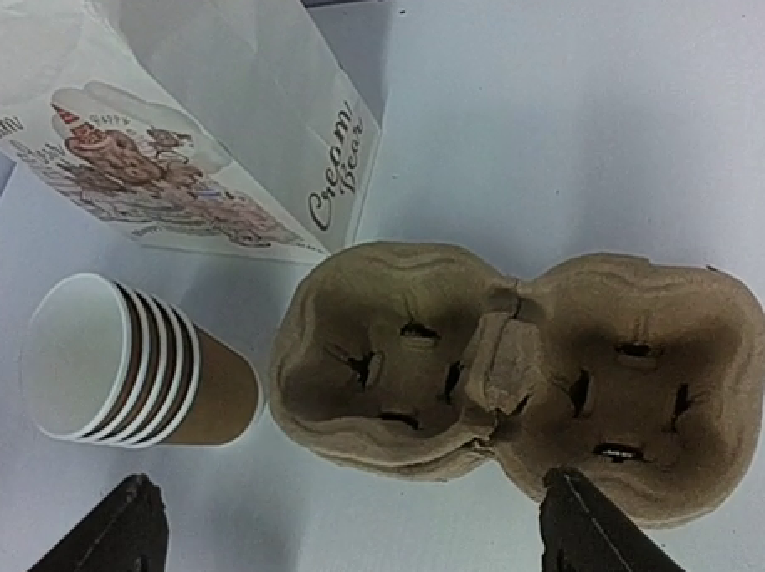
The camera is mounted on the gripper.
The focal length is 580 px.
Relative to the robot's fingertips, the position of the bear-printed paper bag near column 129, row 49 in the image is higher.
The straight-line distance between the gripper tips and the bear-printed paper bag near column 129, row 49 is 8 inches.
